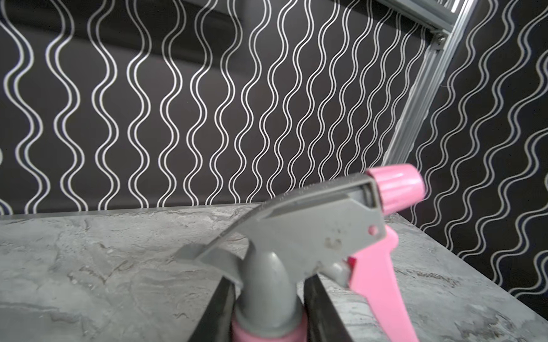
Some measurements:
Could you estimate how far the surface at (x=307, y=267) is from the camera (cm)?
Answer: 7.5
How far do you reckon the surface at (x=441, y=62) is from the surface at (x=230, y=189) (cm)?
Answer: 51.8
Based on this photo, what's the distance between the surface at (x=212, y=173) and the surface at (x=307, y=267) (cm)?
Answer: 35.3
